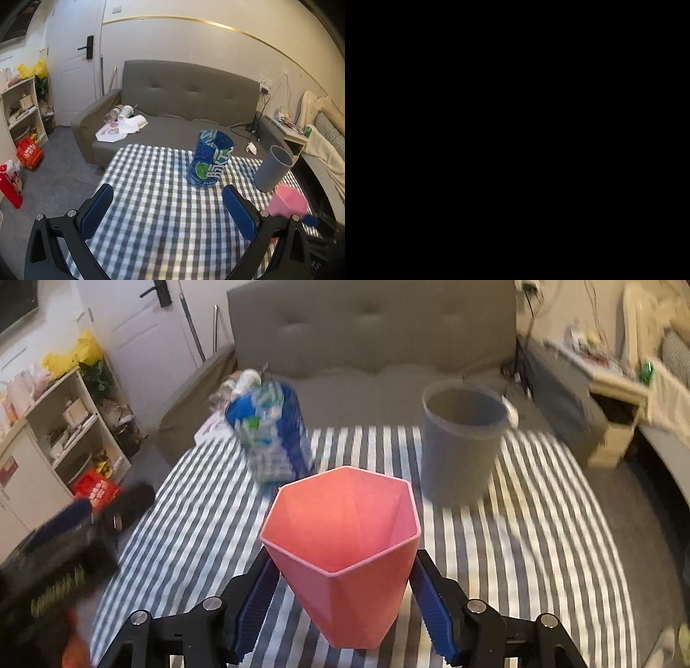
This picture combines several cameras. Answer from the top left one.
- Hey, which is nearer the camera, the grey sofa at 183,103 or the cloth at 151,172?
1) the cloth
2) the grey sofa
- 1) the cloth
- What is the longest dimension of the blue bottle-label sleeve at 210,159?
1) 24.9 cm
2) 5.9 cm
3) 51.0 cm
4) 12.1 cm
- 4) 12.1 cm
